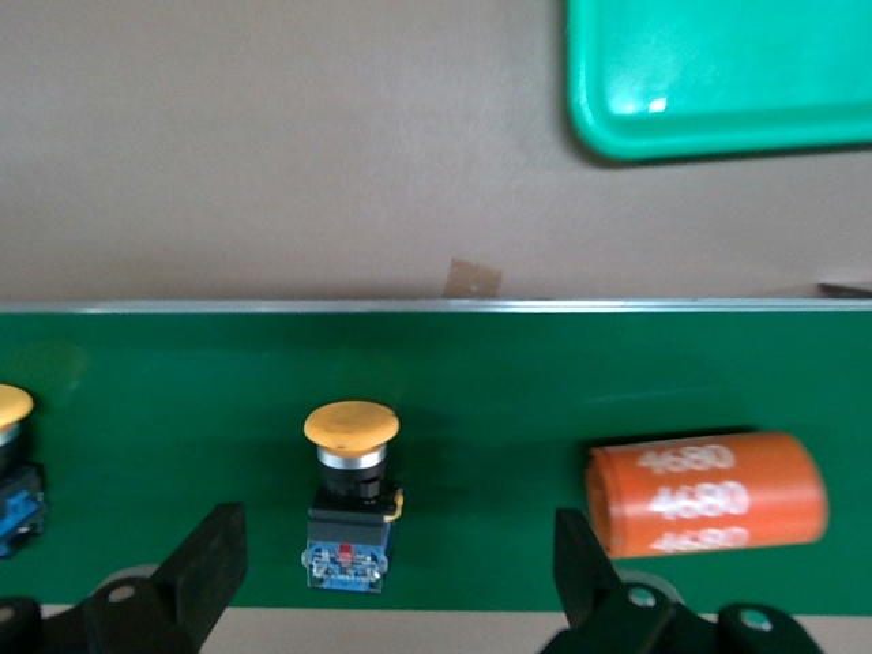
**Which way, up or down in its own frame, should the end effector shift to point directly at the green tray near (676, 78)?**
In the gripper's frame, pointing straight at the green tray near (676, 78) requires the gripper to move up.

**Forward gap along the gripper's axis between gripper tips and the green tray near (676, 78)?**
In the pointing direction, the distance still to close between the jaws and the green tray near (676, 78) is 4.7 in.

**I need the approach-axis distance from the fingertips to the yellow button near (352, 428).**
Only counting the approach direction, the yellow button near (352, 428) is forward of the fingertip plane by 2.0 in.

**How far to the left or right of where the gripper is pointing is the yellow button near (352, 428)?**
Seen from the wrist camera, the yellow button near (352, 428) is offset from the fingertips by 0.9 in left.

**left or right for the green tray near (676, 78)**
In the photo, the green tray near (676, 78) is found to the right of the gripper.

